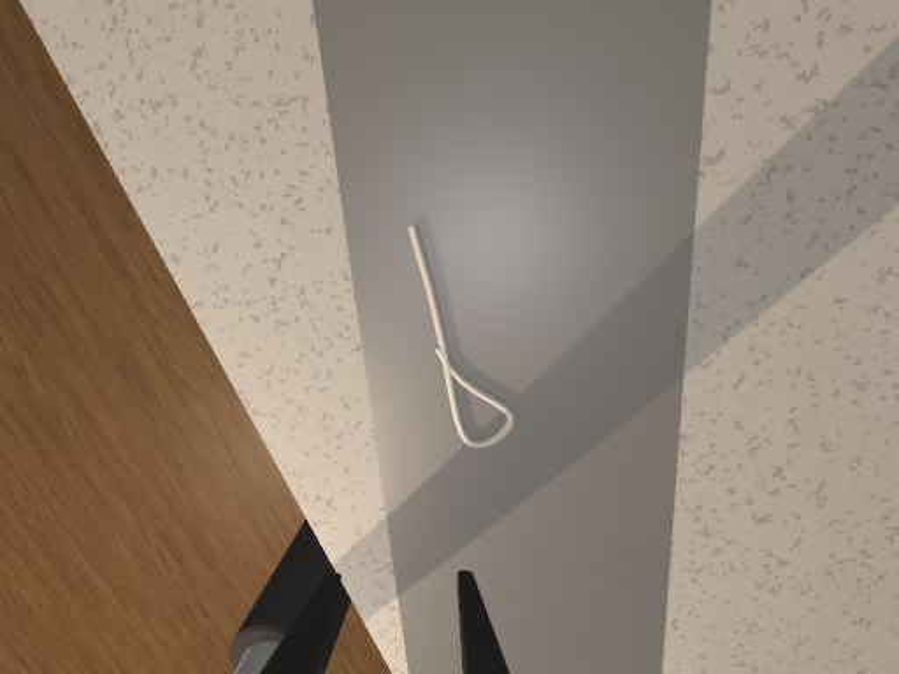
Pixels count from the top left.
- Check: pixel (392, 448) lies to the left of the end effector?
- Yes
- Check: pixel (687, 358) lies to the left of the end effector?
- No
- Check: pixel (838, 220) lies to the left of the end effector?
- No
- Distance from the jaw tips to pixel (392, 448) along the approach axis? Use centimeters.
- 23.8 centimetres
- How much distance separates the camera from pixel (838, 220)? Use centimeters.
- 27.5 centimetres
- how much further does the gripper need to advance to be level with pixel (687, 358)
Use centimeters.
- 19.5 centimetres
- Please tell me how far I should go up or down in the gripper frame to center on pixel (838, 220). Use centimeters.
- Up: 11.4 centimetres
